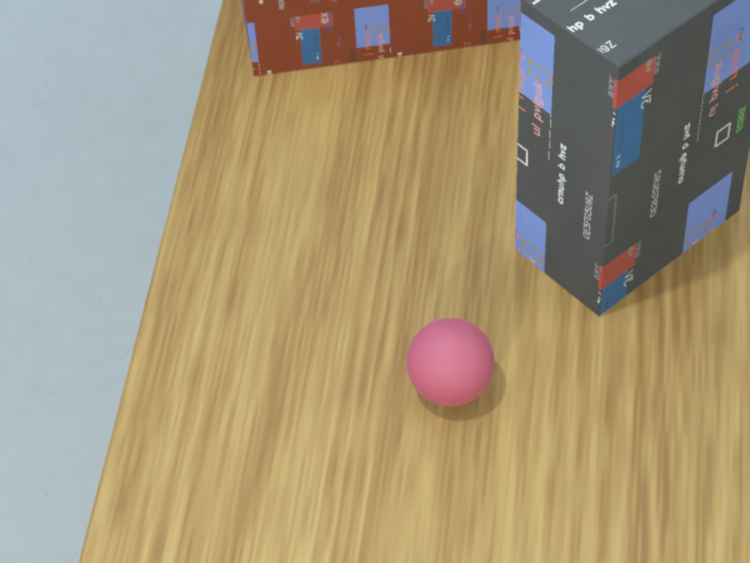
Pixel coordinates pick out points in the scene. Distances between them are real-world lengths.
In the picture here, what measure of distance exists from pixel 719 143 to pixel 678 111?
0.055 meters

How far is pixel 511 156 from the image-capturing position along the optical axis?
0.958 meters

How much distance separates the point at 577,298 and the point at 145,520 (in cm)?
23.0

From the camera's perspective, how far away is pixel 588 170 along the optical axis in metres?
0.825

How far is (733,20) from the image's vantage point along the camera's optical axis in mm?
807

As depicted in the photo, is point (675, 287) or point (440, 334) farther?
point (675, 287)

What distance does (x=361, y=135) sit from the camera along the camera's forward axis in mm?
971

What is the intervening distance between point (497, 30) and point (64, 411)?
2.665 feet

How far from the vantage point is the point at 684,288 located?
2.948 ft

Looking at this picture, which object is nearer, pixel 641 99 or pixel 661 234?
pixel 641 99

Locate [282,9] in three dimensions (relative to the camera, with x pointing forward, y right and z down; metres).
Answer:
(0.969, -0.047, -0.139)

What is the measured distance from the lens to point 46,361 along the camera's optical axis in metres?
1.731

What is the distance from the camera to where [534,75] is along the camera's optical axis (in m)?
0.817

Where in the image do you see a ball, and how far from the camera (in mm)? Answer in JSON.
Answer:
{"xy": [450, 361], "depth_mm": 832}

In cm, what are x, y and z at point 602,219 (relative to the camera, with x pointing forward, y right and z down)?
(83.8, 10.1, -2.8)

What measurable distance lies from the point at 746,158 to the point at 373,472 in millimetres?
236

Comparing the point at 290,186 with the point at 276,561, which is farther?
the point at 290,186

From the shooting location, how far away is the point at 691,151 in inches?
33.59
